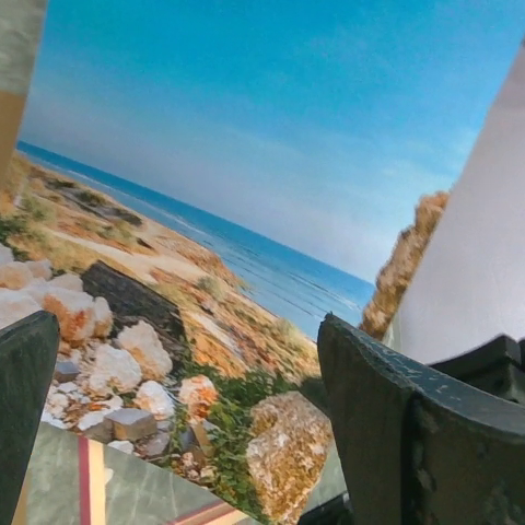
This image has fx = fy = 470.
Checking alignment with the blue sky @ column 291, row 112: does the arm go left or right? right
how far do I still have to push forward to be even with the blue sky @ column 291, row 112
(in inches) 6.2
